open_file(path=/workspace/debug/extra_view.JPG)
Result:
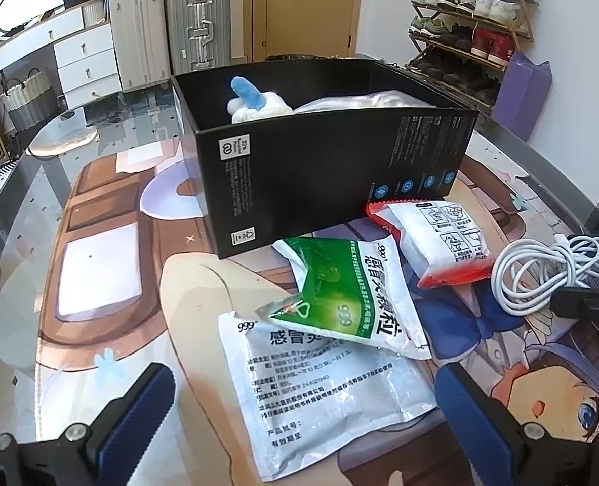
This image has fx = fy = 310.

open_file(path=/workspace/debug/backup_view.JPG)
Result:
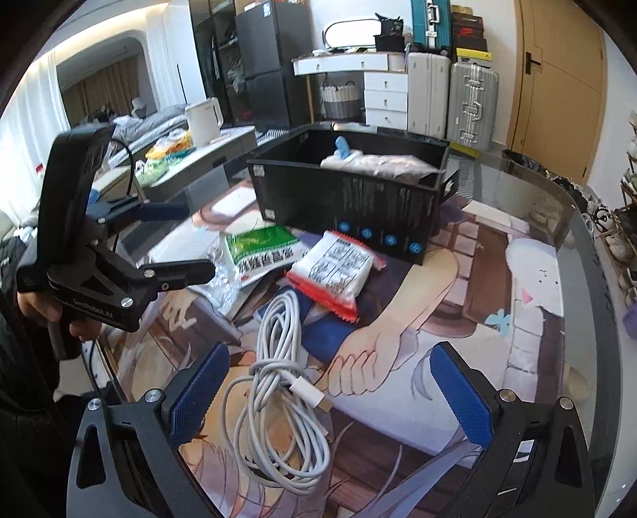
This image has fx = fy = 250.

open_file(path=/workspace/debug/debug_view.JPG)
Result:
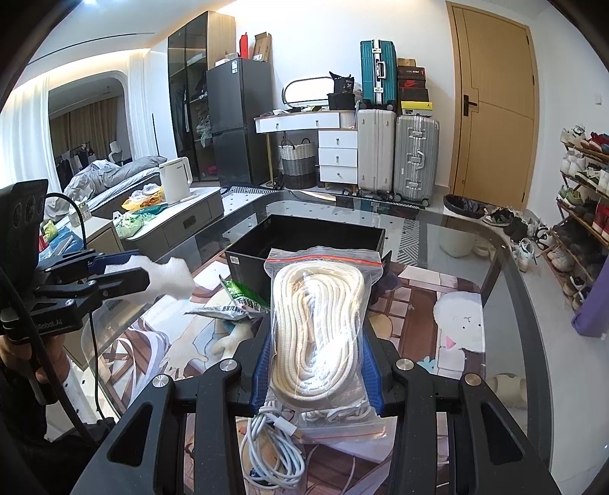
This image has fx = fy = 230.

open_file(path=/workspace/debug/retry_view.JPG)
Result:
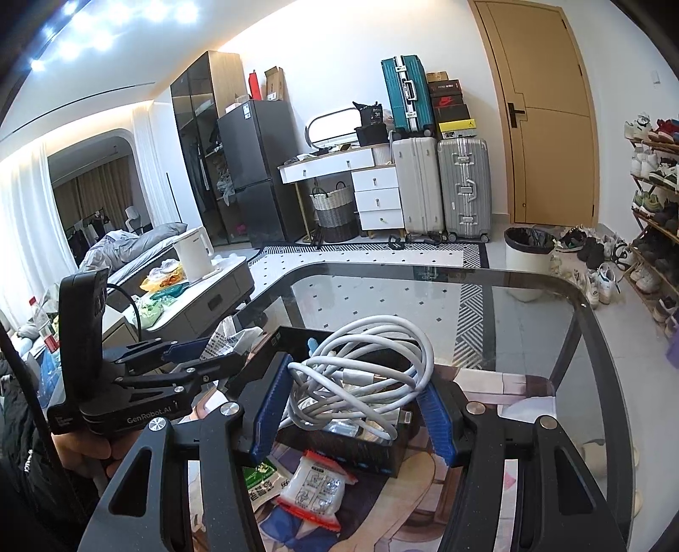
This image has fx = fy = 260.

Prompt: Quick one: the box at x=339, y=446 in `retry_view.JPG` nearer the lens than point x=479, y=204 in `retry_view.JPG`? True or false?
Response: true

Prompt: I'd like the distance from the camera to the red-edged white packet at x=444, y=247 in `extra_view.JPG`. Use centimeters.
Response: Close to 14.6cm.

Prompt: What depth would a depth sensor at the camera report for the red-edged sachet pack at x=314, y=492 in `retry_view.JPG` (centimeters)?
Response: That's 17.4cm.

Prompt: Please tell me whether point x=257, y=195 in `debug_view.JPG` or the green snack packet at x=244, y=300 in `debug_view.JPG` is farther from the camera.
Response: Point x=257, y=195 in `debug_view.JPG` is the farther one.

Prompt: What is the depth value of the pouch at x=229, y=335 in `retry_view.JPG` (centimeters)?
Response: Somewhere near 21.8cm.

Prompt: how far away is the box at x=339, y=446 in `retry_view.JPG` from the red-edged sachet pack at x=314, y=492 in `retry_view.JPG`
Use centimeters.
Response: My estimate is 5.2cm.

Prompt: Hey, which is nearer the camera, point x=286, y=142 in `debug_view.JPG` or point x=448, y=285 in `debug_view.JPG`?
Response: I'd say point x=448, y=285 in `debug_view.JPG`.

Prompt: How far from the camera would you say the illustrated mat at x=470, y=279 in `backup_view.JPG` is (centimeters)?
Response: The illustrated mat at x=470, y=279 in `backup_view.JPG` sits about 18.7cm away.

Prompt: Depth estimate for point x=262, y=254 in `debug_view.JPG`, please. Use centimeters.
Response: Around 34.3cm.

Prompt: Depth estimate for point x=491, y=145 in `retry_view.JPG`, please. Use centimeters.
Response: Point x=491, y=145 in `retry_view.JPG` sits about 165.1cm away.

